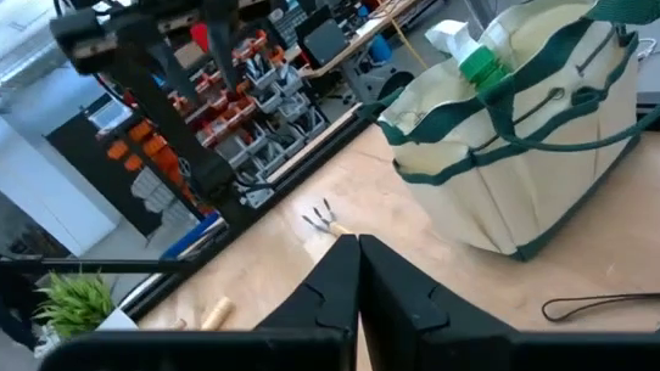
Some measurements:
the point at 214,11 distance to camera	32.5 cm
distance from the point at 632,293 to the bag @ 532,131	12.2 cm
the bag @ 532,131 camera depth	27.3 cm
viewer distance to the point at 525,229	31.7 cm
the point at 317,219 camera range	61.4 cm
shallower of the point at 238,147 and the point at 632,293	The point at 632,293
